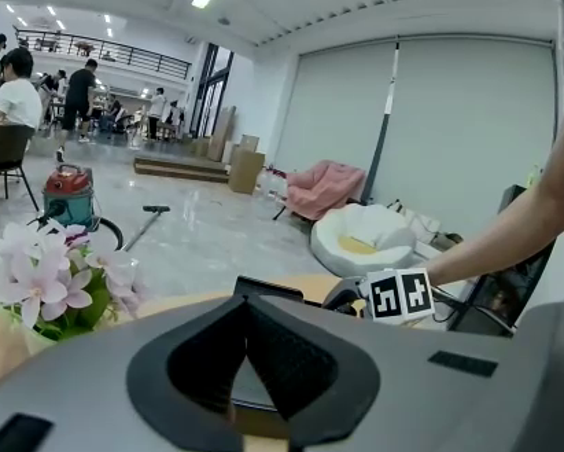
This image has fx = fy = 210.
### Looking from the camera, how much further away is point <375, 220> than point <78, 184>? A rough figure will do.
Around 1.2 meters, I think.

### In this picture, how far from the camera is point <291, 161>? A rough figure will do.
Its depth is about 3.3 meters.

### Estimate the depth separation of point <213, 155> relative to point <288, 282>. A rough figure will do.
That's about 3.6 meters.

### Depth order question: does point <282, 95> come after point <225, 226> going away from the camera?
Yes

